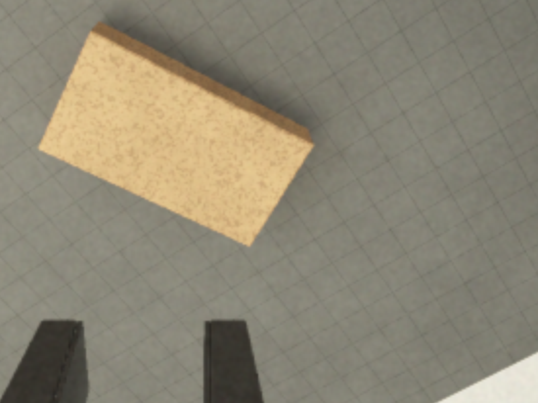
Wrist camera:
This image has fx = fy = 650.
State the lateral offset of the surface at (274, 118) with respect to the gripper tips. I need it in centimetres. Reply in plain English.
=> Seen from the wrist camera, the surface at (274, 118) is offset from the fingertips by 3.8 cm to the right.
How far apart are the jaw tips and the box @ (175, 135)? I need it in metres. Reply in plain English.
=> The gap between the jaw tips and the box @ (175, 135) is about 0.167 m.
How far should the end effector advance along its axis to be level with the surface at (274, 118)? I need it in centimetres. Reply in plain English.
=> Ignoring sideways offset, the surface at (274, 118) is ahead of the fingertips along the gripper's pointing direction by 17.5 cm.
